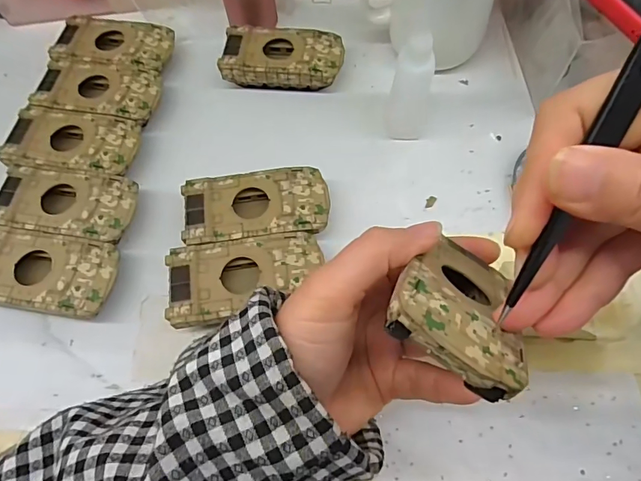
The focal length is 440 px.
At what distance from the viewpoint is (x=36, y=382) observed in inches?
10.79

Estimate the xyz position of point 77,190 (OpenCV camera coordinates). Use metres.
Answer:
(-0.169, -0.034, 0.305)

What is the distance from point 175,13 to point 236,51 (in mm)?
113

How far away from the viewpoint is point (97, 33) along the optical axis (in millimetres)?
374

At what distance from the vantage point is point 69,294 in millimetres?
275

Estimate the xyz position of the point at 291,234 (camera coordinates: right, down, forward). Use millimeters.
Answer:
(-19, -4, 286)

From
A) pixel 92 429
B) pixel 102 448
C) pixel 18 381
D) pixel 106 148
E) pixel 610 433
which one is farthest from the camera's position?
pixel 106 148

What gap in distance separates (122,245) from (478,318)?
23.7 centimetres

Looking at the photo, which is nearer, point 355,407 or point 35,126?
point 355,407

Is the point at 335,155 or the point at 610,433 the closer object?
the point at 610,433

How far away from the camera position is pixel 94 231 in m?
0.293

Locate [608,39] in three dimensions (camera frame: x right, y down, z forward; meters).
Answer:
(0.190, -0.133, 0.291)

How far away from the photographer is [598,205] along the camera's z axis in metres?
0.123

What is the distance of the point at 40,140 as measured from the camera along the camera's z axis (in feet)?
1.070

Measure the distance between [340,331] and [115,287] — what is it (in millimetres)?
186

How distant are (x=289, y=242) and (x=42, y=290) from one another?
158 mm

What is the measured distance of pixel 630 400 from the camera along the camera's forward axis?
0.256 m

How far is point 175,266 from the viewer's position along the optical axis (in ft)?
0.910

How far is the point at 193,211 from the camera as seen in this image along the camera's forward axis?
0.961ft

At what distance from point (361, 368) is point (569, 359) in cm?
14.4

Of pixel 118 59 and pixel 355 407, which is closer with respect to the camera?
pixel 355 407

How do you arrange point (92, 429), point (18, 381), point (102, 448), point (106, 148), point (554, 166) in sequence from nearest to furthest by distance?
point (554, 166) → point (102, 448) → point (92, 429) → point (18, 381) → point (106, 148)

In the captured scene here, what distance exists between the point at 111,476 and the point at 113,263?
15.7 centimetres
